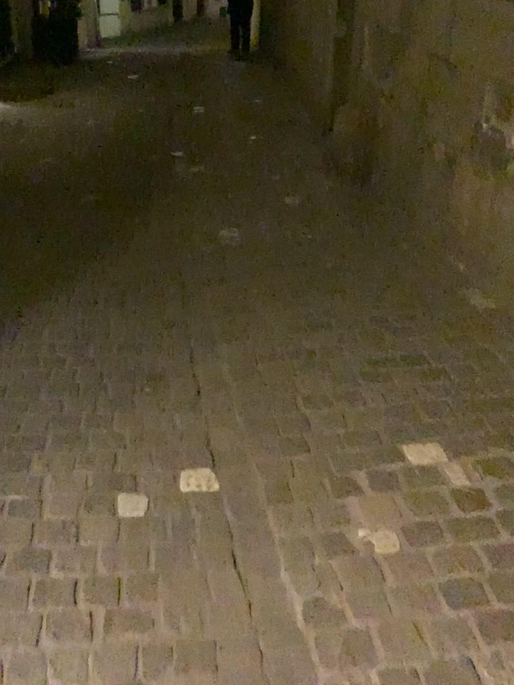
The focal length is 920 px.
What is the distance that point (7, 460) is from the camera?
251 centimetres

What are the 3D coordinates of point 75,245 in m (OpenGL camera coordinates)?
(-0.84, 0.45, -4.19)

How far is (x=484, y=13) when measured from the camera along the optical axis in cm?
357

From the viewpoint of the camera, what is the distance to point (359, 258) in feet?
13.3

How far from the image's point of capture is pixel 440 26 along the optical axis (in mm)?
4000

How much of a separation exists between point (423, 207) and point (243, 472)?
2.25m

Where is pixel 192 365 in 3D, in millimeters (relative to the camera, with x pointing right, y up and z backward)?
(-221, -78, -3107)

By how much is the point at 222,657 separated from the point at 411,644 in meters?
0.39

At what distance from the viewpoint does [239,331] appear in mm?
3365

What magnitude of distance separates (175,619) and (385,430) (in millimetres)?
968

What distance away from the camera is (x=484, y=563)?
7.06 feet

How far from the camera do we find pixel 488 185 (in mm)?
3619

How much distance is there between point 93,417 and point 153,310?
2.80 ft

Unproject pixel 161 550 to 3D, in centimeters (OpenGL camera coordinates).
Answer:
(-23, -49, -220)

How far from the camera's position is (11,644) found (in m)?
1.88

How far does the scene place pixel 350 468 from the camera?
2.53 metres
